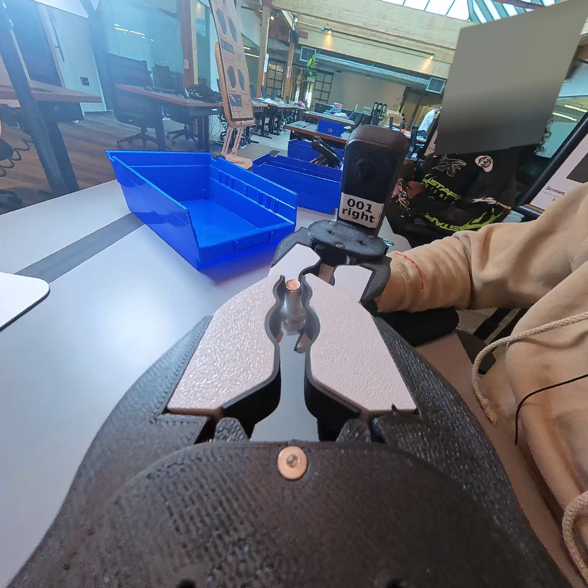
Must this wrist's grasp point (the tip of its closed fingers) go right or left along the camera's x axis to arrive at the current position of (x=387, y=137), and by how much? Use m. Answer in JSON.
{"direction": "right", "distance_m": 0.068}

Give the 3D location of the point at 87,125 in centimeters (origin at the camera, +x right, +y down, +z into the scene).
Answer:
(-333.6, -271.7, 398.4)

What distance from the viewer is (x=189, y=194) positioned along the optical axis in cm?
58.1

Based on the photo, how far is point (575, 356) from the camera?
23.6cm

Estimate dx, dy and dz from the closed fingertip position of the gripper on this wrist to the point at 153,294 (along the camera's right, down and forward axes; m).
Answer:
(-0.187, 0.010, 0.184)

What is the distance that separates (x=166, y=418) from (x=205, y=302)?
288mm

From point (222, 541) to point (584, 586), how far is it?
31.4 centimetres

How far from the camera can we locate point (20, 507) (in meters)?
0.158

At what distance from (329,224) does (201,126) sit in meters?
4.169

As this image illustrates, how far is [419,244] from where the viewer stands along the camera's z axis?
106.2cm

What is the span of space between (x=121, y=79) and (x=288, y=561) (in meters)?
4.218

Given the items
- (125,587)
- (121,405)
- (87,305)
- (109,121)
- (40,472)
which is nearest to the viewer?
(125,587)

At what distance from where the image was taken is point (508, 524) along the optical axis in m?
0.045

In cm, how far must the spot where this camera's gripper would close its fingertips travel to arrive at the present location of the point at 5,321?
31.8

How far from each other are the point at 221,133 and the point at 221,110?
163.6 cm

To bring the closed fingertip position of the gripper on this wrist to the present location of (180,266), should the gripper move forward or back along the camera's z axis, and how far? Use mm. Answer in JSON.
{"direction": "forward", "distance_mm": 242}

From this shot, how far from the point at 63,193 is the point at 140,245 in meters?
0.297

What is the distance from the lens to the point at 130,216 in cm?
48.1

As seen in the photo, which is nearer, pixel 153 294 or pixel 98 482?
pixel 98 482

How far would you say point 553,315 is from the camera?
0.890ft

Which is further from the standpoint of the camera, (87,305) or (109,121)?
(109,121)

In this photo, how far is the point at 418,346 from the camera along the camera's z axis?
0.346 meters

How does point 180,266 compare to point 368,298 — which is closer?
point 368,298

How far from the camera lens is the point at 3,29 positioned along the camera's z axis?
38.7 cm

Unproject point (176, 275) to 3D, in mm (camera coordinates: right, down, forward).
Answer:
(-175, -28, 369)

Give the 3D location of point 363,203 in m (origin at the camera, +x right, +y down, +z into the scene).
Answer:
(0.062, -0.081, 0.220)

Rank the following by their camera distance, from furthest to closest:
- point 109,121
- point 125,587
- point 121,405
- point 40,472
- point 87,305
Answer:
point 109,121
point 87,305
point 40,472
point 121,405
point 125,587
